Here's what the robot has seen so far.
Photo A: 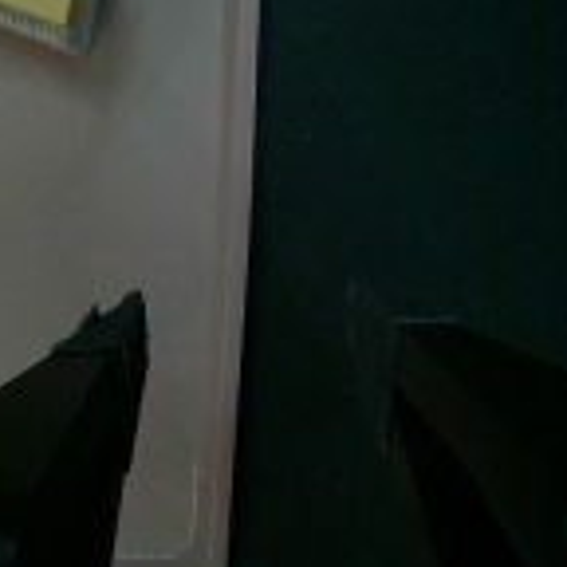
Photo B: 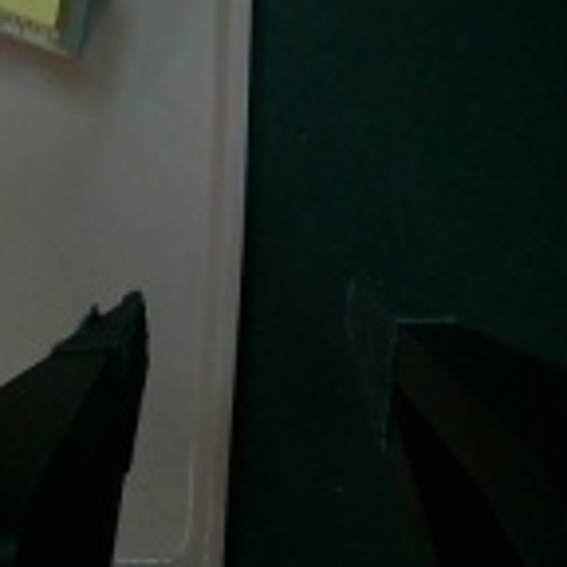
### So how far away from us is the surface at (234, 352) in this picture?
I'd estimate 23.7 centimetres.

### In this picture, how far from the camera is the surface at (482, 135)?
It's roughly 23.7 centimetres from the lens.

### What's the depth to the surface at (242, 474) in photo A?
That's 25.3 centimetres.

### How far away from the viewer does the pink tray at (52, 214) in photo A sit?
Close to 22.6 centimetres.

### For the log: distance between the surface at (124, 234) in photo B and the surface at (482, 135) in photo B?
Estimated: 13.6 centimetres.

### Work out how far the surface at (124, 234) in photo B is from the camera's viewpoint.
Maybe 22.7 centimetres.

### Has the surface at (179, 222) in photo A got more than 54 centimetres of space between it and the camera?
no

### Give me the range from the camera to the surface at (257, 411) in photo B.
It's 24.7 centimetres away.

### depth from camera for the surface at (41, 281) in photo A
That's 22.8 centimetres.

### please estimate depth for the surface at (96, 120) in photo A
It's 22.5 centimetres away.

